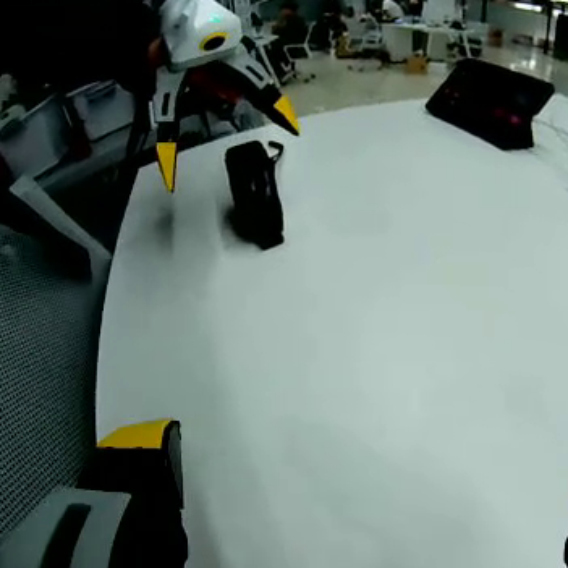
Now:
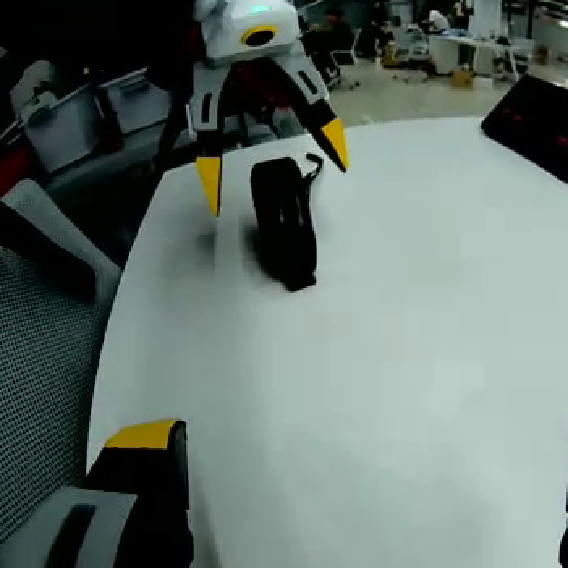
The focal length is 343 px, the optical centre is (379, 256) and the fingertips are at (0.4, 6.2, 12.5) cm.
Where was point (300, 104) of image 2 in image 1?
[251, 91]
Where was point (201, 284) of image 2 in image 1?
[186, 260]
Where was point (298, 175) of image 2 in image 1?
[265, 155]
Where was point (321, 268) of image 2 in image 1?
[287, 234]
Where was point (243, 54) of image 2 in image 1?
[199, 58]
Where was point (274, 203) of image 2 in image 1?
[246, 176]
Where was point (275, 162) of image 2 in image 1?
[245, 146]
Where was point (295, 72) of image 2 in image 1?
[243, 66]
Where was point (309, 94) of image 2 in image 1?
[258, 81]
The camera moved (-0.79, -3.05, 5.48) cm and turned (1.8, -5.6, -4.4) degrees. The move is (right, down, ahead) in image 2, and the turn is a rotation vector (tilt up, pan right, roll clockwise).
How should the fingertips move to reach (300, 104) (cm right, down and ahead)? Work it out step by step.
Same point in image 1: (251, 91)
Lens distortion: too large to triangulate
Estimated depth ~ 26.8 cm
Right of the camera ~ -6.8 cm
Down from the camera ~ -13.0 cm
From the fingertips = (right, down, depth) - fingertips = (-6.8, -13.0, 26.8) - (0.4, 6.2, 12.5) = (-7.2, -19.2, 14.3) cm
Between the fingers? no
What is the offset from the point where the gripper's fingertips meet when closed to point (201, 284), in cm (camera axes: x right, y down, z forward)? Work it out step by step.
Same point in image 1: (186, 260)
Lens distortion: too large to triangulate
Estimated depth ~ 28.5 cm
Right of the camera ~ -16.3 cm
Down from the camera ~ 2.5 cm
From the fingertips = (right, down, depth) - fingertips = (-16.3, 2.5, 28.5) - (0.4, 6.2, 12.5) = (-16.7, -3.7, 16.0) cm
Between the fingers? no
